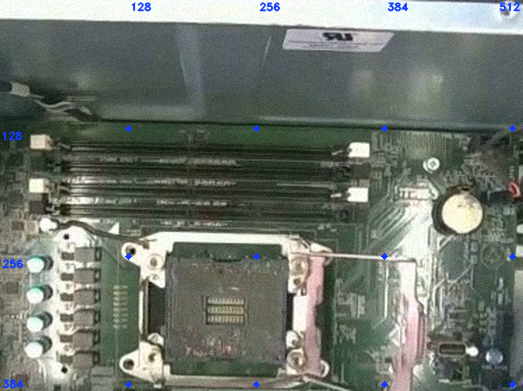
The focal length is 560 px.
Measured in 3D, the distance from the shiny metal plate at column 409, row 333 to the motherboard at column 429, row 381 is 1.1 inches.
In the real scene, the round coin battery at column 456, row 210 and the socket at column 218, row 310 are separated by 5.0 inches, point to point.
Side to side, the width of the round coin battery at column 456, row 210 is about 1.0 inches.
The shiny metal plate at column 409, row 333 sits 10.8 inches from the camera.
